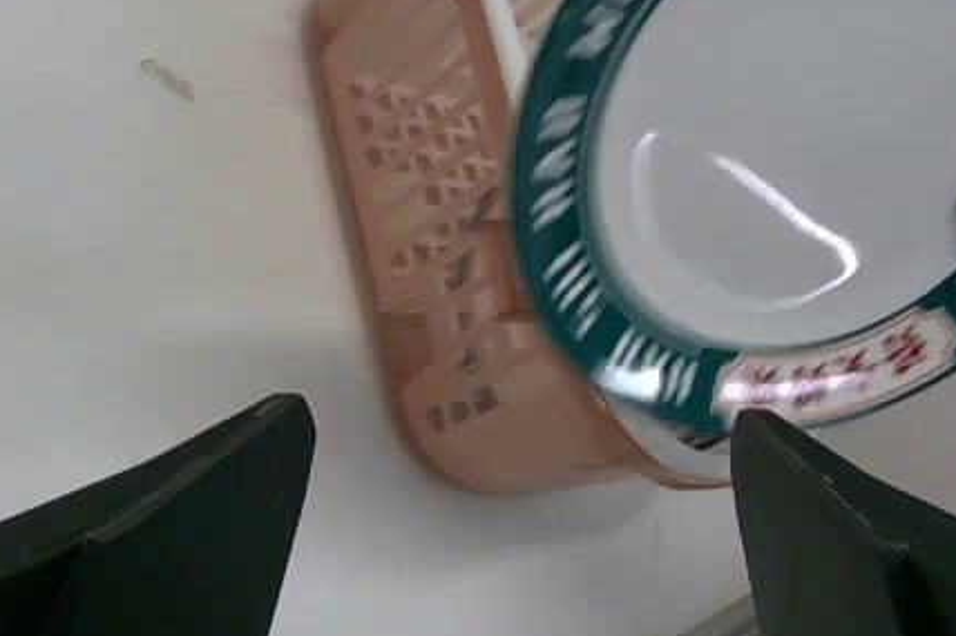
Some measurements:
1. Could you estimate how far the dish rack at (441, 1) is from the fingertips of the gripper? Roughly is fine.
13 in
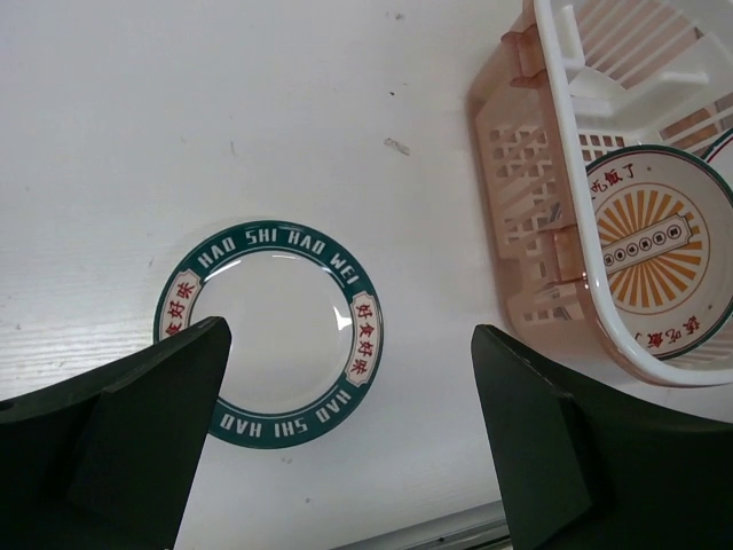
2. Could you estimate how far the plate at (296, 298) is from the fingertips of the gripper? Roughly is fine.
11 in
